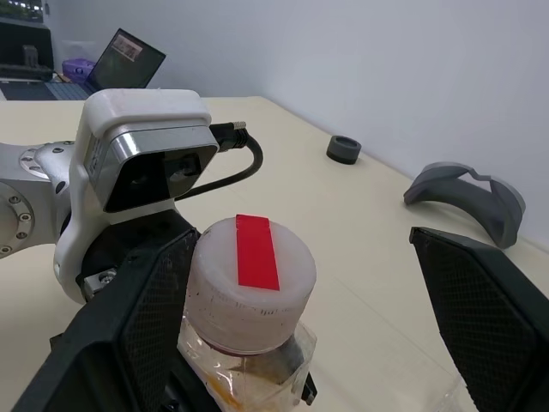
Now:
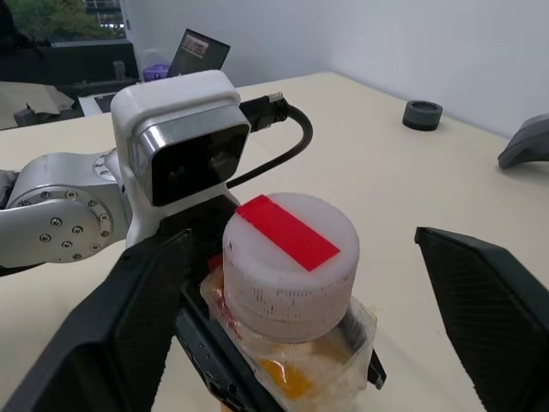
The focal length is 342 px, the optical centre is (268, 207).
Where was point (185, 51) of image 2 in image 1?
[115, 51]
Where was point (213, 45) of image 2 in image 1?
[147, 50]
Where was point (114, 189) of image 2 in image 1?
[45, 188]
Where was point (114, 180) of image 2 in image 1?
[46, 178]
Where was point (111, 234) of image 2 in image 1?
[29, 237]
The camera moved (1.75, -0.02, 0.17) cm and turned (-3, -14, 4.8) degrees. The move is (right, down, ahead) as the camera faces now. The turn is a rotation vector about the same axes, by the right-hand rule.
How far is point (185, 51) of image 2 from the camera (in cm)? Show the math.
Match in image 1: (115, 51)
Lens distortion: small
Without the rotation = (115, 51) rotated by (3, 14, -4.8) degrees = (192, 51)
Shift in x = 192 - 185 = 7 px, too small to triangulate
Depth by eye: about 95.0 cm
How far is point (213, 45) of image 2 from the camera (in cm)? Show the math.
Match in image 1: (147, 50)
Lens distortion: small
Without the rotation = (147, 50) rotated by (3, 14, -4.8) degrees = (221, 45)
Shift in x = 221 - 213 = 8 px, too small to triangulate
Depth by eye: about 88.3 cm
